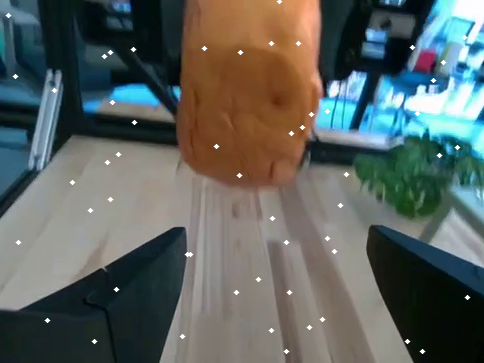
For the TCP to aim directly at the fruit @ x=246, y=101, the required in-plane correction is 1.3 cm to the left and 4.4 cm up.
